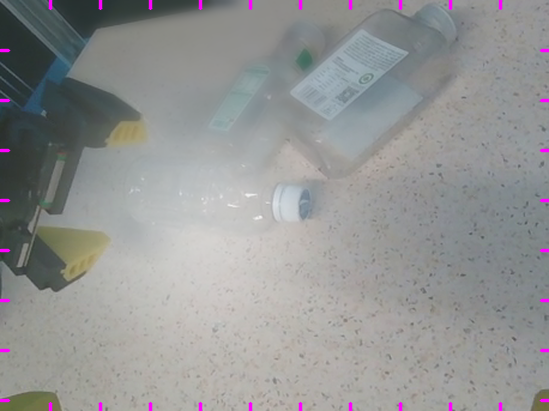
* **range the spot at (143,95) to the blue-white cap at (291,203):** 34.0cm.
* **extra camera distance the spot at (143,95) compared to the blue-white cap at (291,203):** 25.2cm.
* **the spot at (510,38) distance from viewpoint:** 40.4cm.
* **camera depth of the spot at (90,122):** 29.9cm.
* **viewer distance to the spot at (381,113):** 36.9cm.
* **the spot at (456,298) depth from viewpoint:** 30.5cm.
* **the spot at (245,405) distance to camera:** 32.9cm.
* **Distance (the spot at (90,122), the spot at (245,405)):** 21.9cm.
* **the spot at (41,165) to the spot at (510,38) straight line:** 38.1cm.
